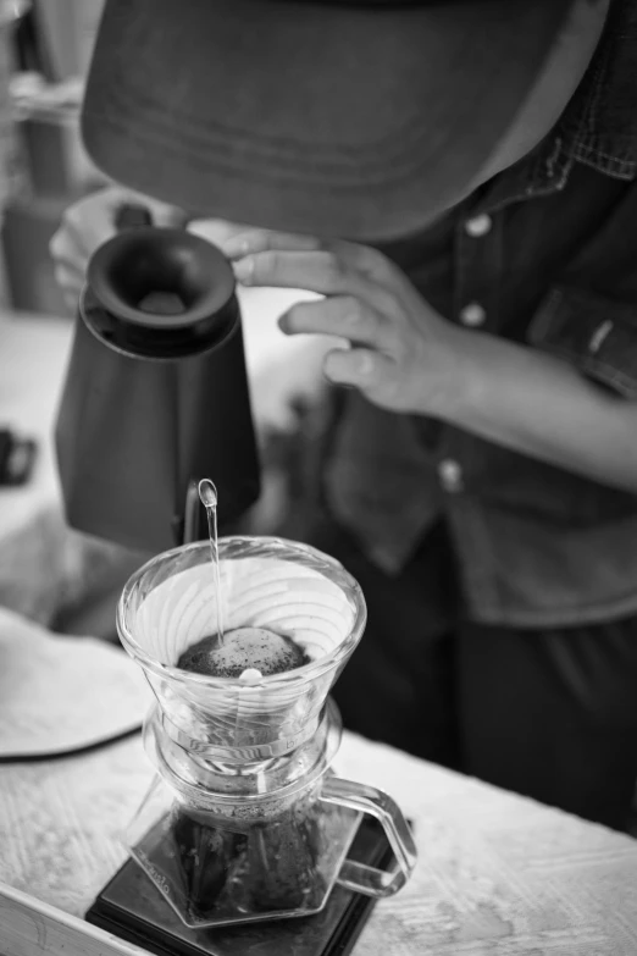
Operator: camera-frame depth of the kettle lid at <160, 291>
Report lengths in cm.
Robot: Estimated at 77.4 cm.
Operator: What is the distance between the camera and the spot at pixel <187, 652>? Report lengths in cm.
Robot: 68.9 cm, roughly.
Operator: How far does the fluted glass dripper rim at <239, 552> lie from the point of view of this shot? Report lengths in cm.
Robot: It's about 71.7 cm away.
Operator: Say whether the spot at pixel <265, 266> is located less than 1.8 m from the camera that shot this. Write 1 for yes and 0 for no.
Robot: 1
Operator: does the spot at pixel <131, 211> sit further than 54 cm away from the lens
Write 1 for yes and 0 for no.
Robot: 1
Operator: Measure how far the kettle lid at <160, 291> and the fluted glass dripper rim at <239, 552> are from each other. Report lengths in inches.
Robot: ~6.3 in
